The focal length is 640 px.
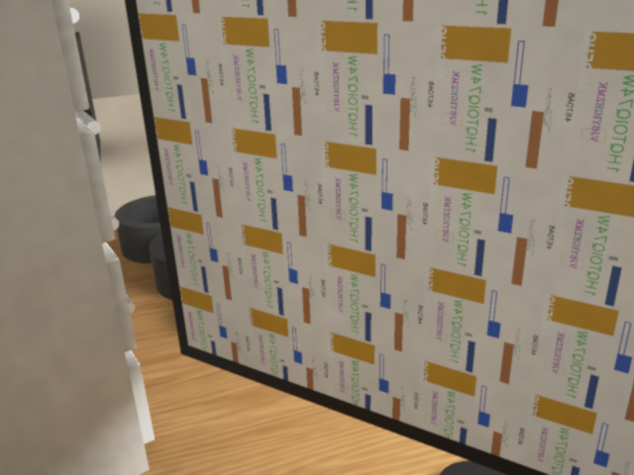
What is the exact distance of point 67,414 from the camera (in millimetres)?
416

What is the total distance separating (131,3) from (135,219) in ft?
1.645

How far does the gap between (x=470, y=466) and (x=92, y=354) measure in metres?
0.271

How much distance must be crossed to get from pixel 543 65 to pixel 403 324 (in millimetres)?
145

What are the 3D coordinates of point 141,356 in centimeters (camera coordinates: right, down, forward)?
(-16.5, 11.2, 59.5)

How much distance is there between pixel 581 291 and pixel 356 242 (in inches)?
4.19

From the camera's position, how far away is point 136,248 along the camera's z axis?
0.752m

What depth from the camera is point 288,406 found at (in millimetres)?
529

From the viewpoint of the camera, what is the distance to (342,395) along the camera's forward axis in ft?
1.225

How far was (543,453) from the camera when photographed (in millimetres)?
319

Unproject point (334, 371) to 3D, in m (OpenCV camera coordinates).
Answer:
(0.010, 0.077, 0.368)

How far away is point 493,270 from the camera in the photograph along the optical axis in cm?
29.1

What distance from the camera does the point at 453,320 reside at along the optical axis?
313mm

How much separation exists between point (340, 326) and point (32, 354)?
7.58 inches

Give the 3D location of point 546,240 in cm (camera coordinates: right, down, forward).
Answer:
(9.7, 0.1, 27.2)

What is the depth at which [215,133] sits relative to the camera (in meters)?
0.339

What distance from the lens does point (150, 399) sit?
54.2 cm

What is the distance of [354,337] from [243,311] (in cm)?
7.5
